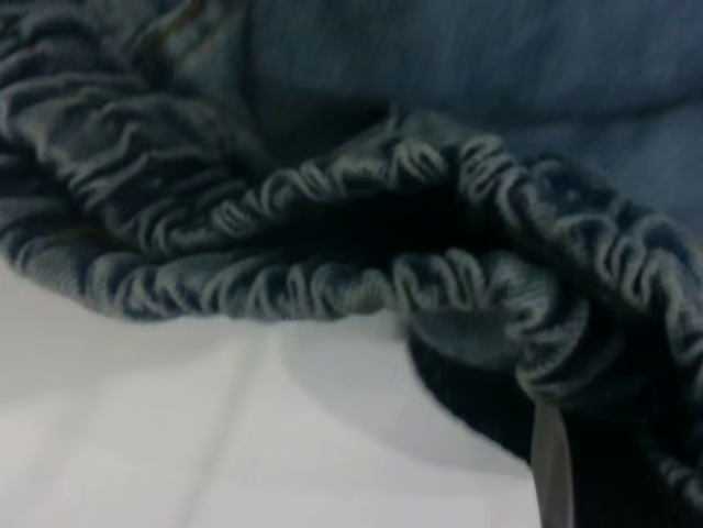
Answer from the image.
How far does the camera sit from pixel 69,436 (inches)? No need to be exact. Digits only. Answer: 6
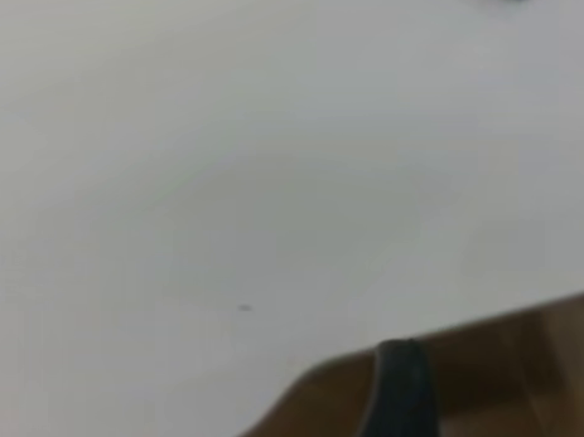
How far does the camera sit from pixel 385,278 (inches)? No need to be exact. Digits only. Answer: 15
